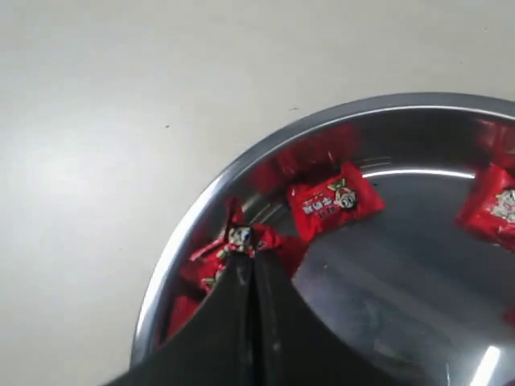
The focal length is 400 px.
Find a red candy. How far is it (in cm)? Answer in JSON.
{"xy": [324, 205], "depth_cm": 19.1}
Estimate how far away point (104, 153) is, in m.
0.242
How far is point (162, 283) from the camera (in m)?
0.174
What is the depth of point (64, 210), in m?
0.236
